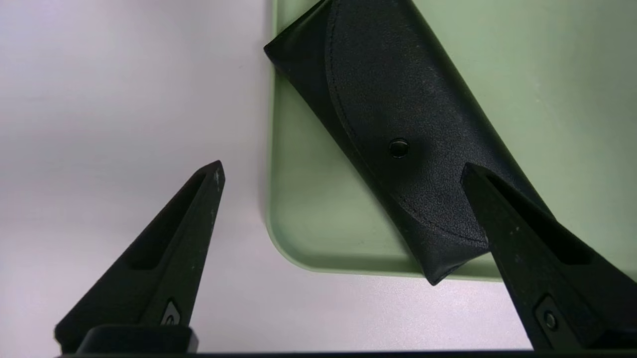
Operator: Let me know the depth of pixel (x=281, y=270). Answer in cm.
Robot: About 20.8 cm from the camera.
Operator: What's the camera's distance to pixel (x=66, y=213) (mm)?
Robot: Around 205 mm.
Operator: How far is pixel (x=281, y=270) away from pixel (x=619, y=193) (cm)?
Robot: Just about 21.5 cm.
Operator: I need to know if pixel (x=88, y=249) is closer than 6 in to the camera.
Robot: No.
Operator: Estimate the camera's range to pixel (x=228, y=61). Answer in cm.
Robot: 19.1 cm.
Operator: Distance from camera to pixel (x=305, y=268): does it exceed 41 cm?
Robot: No.
